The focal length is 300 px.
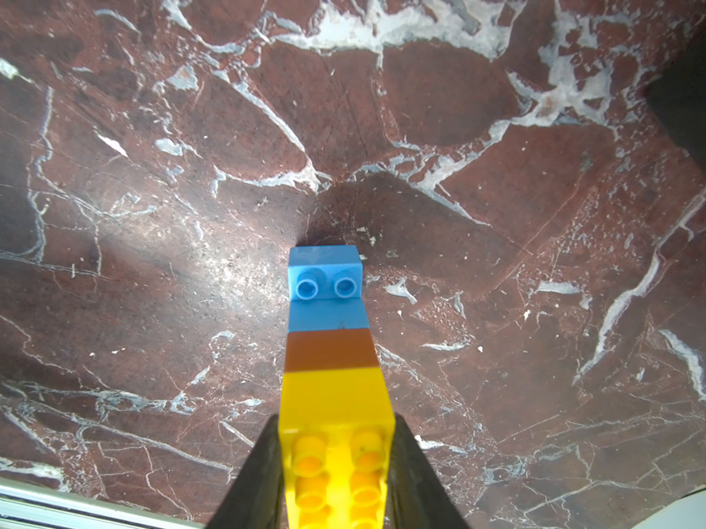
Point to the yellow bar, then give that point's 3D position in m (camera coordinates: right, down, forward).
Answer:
[335,406], at (-0.005, 0.038, 0.086)

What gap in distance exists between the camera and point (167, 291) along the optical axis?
7.13 inches

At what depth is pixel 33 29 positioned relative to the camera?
0.12 m

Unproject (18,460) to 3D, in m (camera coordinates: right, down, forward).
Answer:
(-0.272, 0.149, 0.225)

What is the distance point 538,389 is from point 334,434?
0.25 meters

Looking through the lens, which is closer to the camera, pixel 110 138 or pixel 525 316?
pixel 110 138

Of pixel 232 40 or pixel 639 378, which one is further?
pixel 639 378

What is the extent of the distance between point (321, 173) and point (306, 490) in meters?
0.13

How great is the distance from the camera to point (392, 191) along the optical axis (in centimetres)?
17.4

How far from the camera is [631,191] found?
195 millimetres

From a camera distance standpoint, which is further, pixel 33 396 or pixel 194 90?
pixel 33 396

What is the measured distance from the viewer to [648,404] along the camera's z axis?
0.29 metres

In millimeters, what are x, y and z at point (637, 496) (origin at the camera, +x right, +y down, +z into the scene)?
(324, 248, 366)

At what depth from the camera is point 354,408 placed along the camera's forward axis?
0.09m

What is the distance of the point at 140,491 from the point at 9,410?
0.404 feet

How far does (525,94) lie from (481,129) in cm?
2.6

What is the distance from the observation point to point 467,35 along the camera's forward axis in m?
0.15

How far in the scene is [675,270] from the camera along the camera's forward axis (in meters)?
0.23
